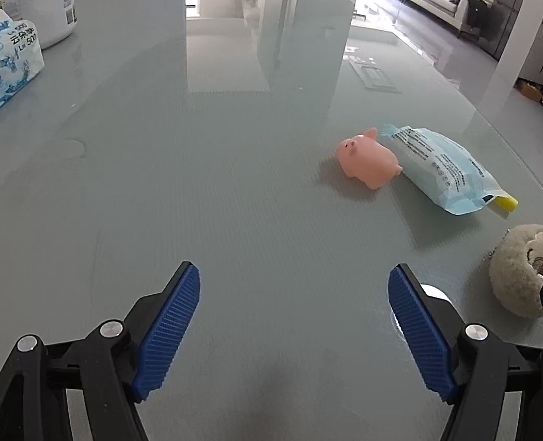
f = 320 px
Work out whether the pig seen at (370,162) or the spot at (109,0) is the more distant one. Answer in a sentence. Of the pig seen at (370,162) and the spot at (109,0), the camera is farther from the spot at (109,0).
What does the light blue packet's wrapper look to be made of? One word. Plastic
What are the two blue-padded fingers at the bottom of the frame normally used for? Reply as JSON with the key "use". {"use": "gripping and picking up objects"}
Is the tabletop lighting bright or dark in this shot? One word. Bright
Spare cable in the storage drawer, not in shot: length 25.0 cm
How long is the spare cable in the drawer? 25.0 cm
